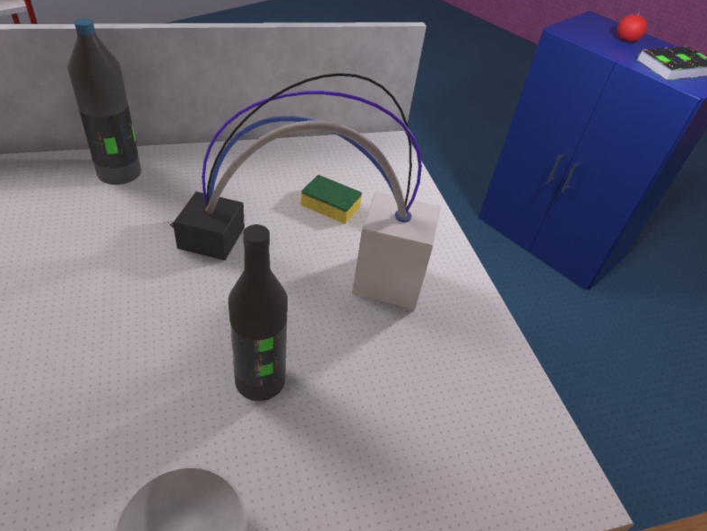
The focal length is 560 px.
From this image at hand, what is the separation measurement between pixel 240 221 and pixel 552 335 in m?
1.270

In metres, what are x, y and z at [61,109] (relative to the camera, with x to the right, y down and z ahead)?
(-0.601, -0.320, 1.142)

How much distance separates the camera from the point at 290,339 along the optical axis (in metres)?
0.906

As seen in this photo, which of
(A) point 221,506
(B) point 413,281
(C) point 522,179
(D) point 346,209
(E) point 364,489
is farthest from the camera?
(C) point 522,179

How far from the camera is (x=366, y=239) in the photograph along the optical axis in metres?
0.891

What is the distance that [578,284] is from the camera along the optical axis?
81.52 inches

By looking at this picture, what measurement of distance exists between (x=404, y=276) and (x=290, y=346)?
0.721ft

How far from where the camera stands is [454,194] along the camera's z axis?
2395 millimetres

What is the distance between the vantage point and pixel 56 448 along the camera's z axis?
0.741m

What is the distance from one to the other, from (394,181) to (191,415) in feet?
1.482

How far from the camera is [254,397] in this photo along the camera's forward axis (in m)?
0.815

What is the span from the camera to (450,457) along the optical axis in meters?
0.790

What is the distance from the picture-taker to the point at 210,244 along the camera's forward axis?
99.1 centimetres

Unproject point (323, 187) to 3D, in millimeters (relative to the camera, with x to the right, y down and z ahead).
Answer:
(-60, -158, 1132)

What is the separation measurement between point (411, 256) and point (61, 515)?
594mm

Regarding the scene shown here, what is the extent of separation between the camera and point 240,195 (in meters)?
1.149

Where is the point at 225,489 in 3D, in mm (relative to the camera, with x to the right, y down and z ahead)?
(-160, 279, 694)

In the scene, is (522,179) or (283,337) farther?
(522,179)

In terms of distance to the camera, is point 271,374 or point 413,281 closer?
point 271,374

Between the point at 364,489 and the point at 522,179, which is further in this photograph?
the point at 522,179

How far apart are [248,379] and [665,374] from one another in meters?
1.580

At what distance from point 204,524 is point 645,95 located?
1.598m

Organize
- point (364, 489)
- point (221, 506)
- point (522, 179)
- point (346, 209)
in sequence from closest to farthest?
point (221, 506) → point (364, 489) → point (346, 209) → point (522, 179)
